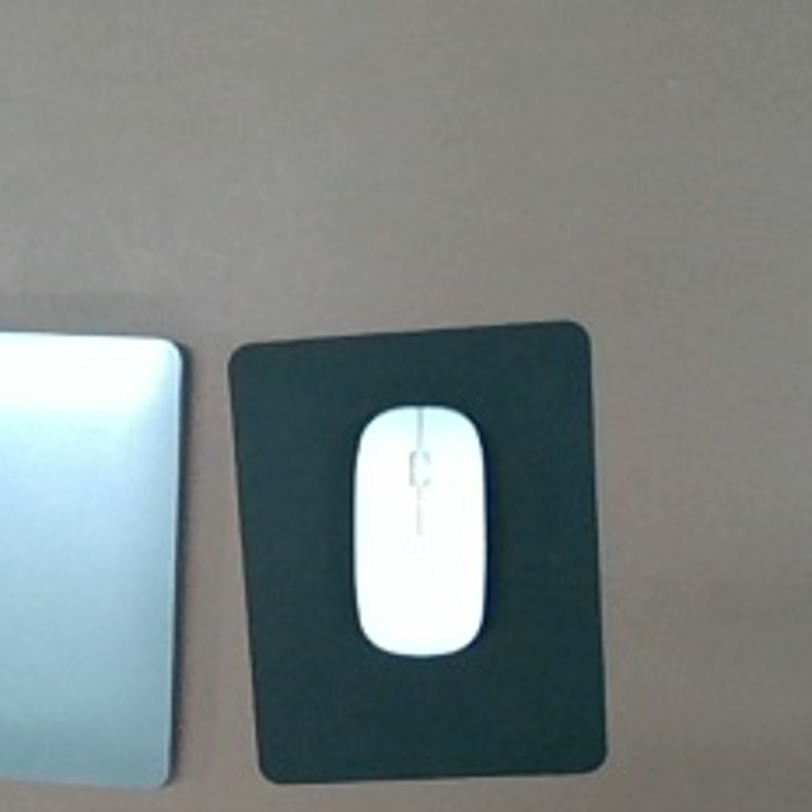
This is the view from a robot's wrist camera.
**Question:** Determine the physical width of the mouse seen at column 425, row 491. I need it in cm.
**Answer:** 5.8

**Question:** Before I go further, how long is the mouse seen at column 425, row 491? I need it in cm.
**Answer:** 11.2

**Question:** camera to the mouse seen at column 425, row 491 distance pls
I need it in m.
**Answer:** 0.608

